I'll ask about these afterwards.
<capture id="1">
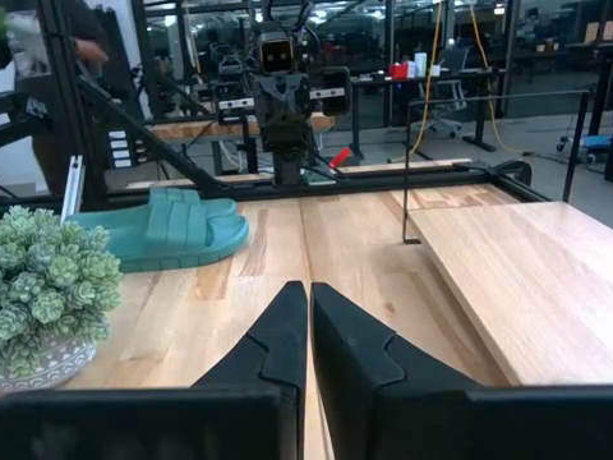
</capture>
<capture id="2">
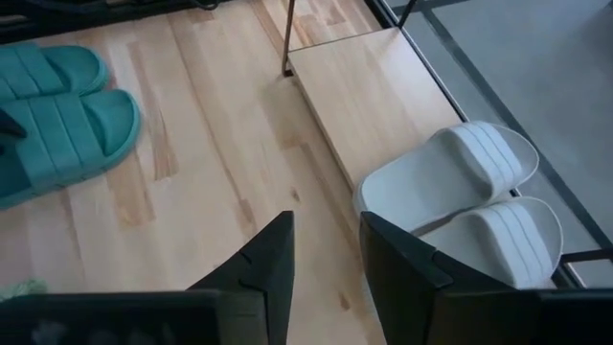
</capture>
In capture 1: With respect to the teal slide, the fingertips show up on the right side of the frame.
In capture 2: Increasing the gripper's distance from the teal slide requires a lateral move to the right.
